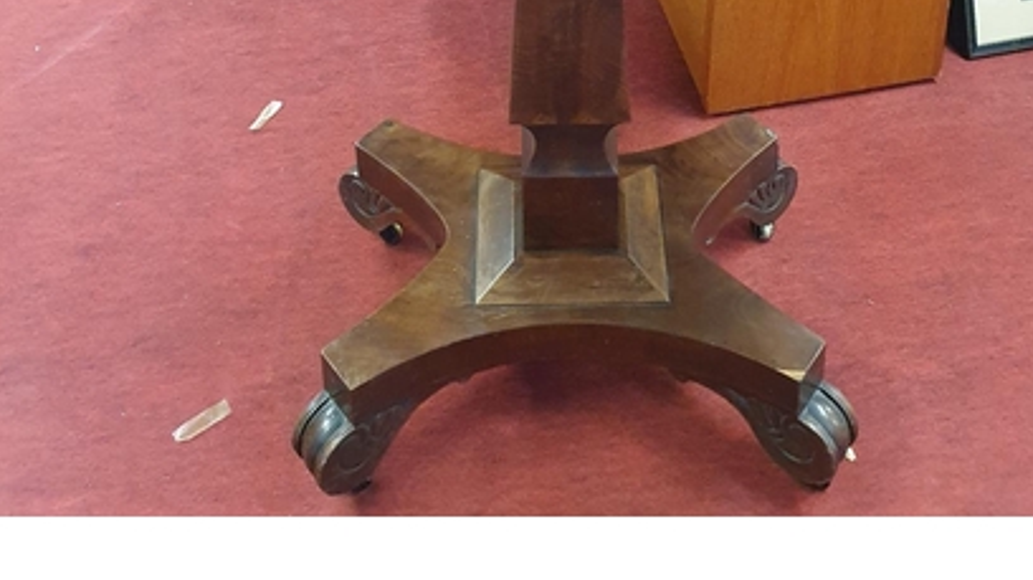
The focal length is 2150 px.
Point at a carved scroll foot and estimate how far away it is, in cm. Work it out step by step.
Location: (803, 431)
Edge pixels: (715, 391), (851, 452)
Size in the image = √((851 - 715)² + (452 - 391)²) = 149 px
Real size ≈ 13.5 cm
Distance from the camera = focal length · real size / size in the image = 2150 · 13.5 / 149 = 194.8 cm
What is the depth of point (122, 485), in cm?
197.5
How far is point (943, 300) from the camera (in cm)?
216.3
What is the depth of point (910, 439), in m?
2.017
